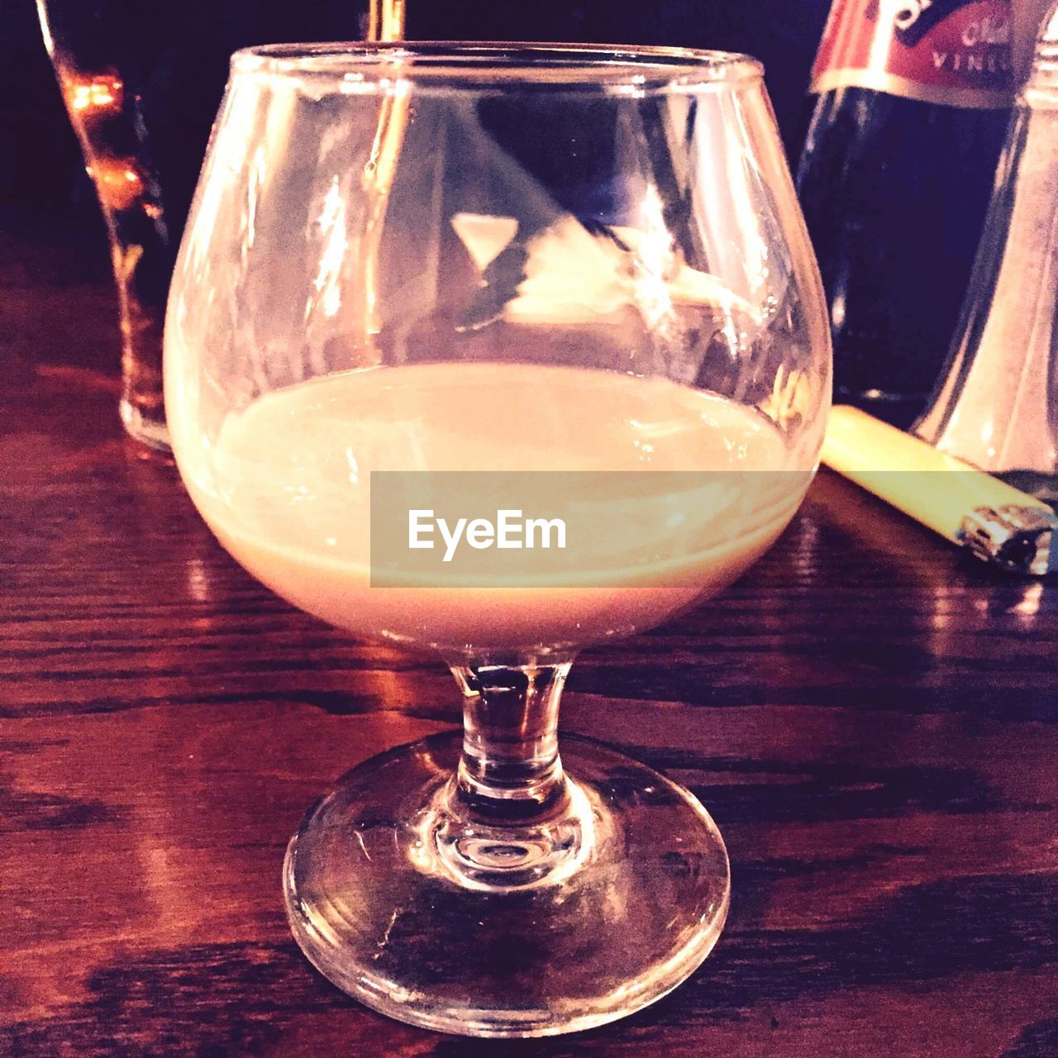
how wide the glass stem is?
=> ~1.3 centimetres
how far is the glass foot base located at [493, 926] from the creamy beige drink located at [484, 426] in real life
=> ~6.4 centimetres
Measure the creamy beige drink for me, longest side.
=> ~7.6 centimetres
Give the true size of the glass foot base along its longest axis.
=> ~5.8 centimetres
